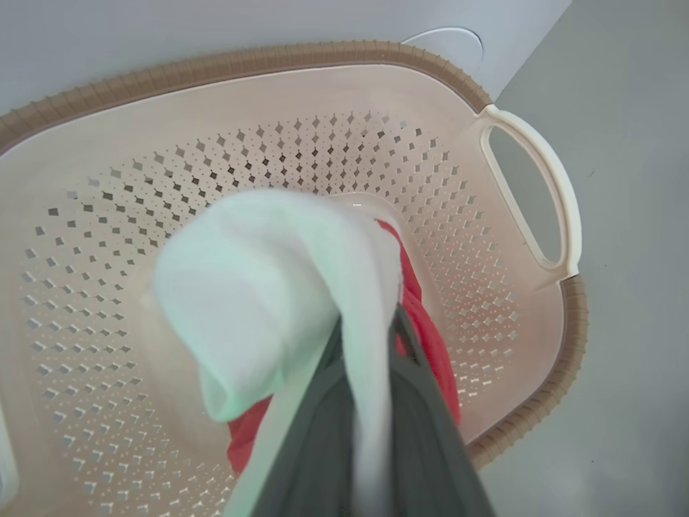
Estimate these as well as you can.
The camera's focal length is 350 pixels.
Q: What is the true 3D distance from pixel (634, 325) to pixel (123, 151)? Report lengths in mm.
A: About 475 millimeters
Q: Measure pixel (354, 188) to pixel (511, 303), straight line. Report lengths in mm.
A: About 143 millimeters
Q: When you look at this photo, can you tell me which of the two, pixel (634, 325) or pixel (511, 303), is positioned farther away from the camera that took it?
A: Pixel (634, 325)
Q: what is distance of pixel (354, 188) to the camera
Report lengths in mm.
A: About 276 millimeters
